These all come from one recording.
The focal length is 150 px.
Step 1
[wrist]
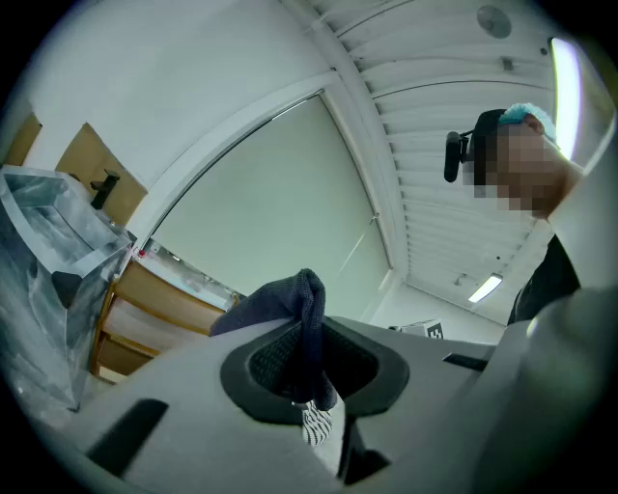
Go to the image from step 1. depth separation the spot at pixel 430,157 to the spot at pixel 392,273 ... 1.99 meters
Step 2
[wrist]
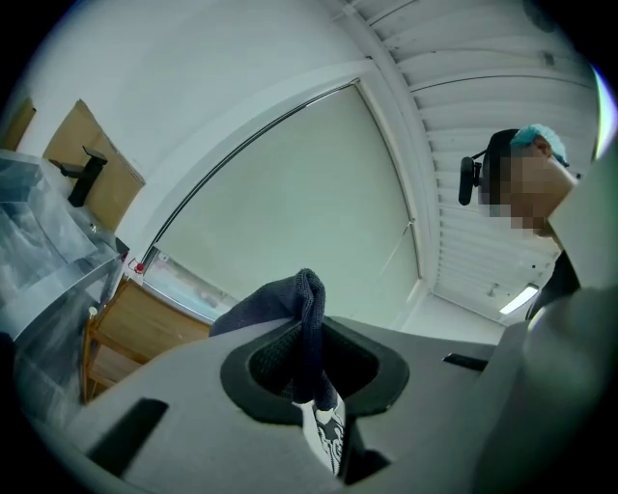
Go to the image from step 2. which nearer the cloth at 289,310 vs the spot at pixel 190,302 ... the cloth at 289,310
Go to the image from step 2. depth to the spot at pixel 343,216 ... 1.10 meters
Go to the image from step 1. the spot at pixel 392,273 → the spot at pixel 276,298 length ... 3.75 meters
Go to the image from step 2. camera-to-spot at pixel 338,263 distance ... 1.17 meters
